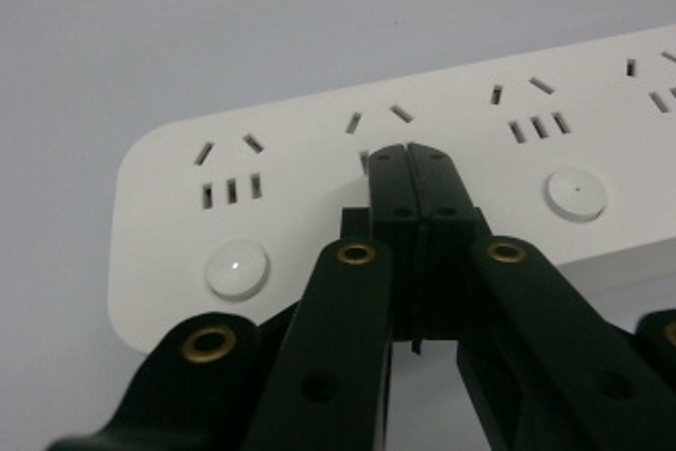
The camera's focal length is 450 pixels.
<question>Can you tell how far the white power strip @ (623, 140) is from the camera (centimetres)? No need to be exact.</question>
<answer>approx. 12 centimetres</answer>
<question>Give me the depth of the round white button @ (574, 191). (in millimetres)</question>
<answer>approx. 109 millimetres</answer>
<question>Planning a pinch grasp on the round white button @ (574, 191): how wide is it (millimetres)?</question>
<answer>approx. 15 millimetres</answer>
